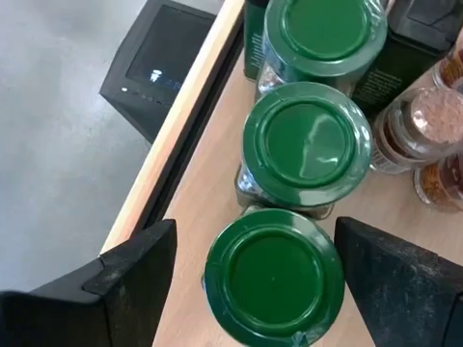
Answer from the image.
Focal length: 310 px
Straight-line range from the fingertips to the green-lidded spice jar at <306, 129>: 0.039 metres.
